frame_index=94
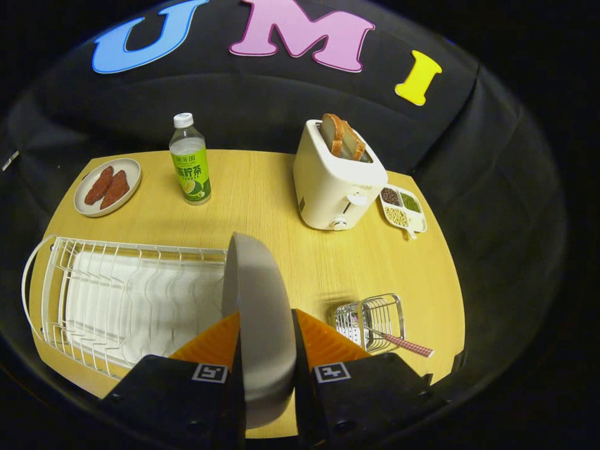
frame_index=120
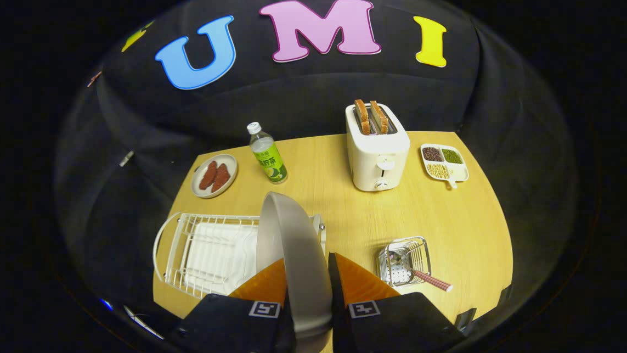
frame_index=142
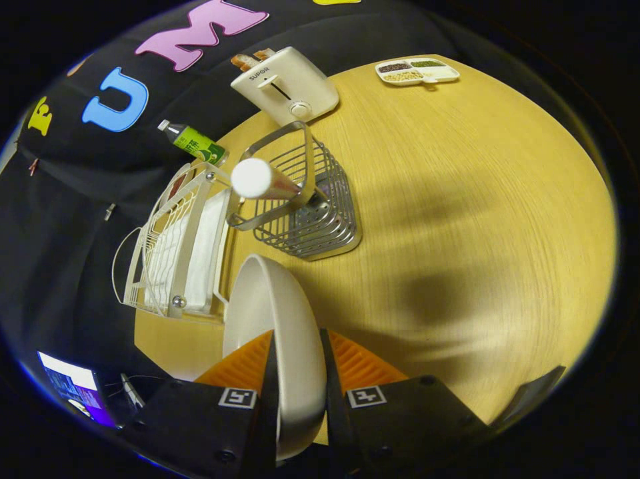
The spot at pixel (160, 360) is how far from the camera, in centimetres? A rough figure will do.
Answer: Around 34 centimeters.
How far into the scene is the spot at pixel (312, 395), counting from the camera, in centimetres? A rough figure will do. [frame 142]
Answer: Around 7 centimeters.
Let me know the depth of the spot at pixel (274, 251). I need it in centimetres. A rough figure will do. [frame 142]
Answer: Around 25 centimeters.
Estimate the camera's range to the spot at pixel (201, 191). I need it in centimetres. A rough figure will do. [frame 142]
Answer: Around 26 centimeters.
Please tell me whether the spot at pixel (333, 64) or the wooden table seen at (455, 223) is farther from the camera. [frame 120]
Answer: The spot at pixel (333, 64).
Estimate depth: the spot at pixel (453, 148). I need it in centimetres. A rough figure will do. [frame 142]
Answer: Around 18 centimeters.
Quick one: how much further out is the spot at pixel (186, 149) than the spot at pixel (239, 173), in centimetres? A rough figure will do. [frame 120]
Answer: Around 14 centimeters.
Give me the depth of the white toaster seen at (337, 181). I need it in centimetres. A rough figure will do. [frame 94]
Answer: Around 30 centimeters.
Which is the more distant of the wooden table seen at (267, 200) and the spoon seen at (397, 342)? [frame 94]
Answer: The wooden table.
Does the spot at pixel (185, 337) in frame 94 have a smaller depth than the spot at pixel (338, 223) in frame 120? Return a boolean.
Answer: True
